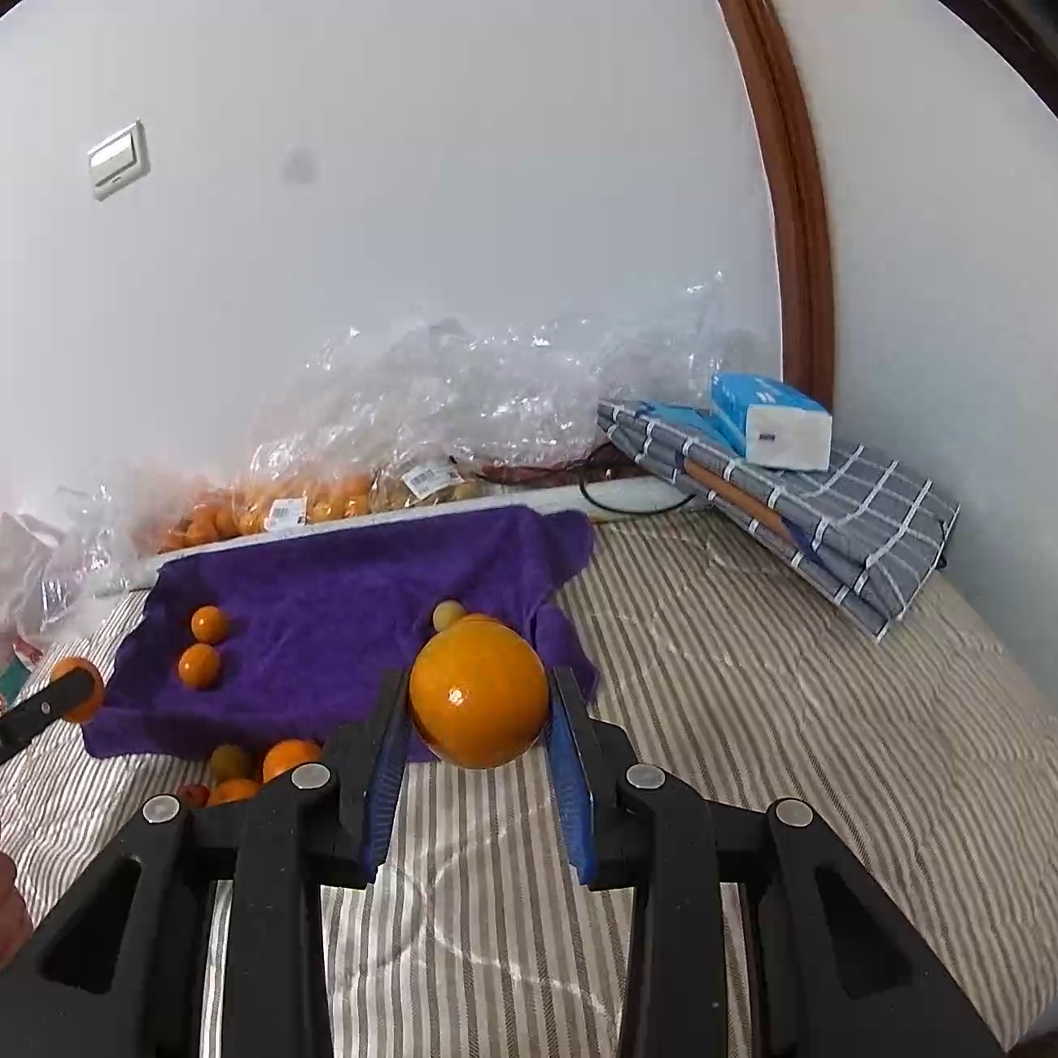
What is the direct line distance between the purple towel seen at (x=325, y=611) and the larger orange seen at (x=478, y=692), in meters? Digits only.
0.315
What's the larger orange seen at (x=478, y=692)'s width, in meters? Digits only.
0.030
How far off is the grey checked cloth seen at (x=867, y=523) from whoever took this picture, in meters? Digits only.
0.308
